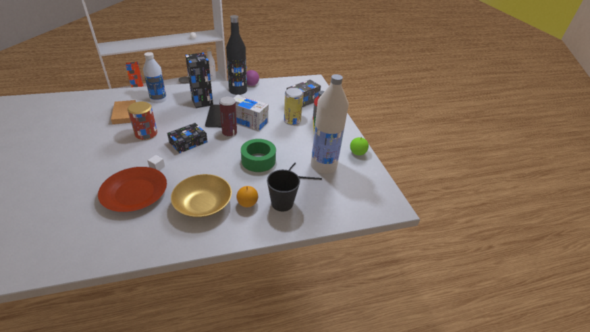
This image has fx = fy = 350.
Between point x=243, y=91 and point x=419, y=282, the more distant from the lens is point x=419, y=282.
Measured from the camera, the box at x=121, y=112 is 1.27 m away.
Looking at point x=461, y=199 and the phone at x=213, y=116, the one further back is point x=461, y=199.
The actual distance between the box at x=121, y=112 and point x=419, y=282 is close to 1.54 m.
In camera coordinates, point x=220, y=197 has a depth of 1.00 m.
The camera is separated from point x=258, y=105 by 1.26 m.
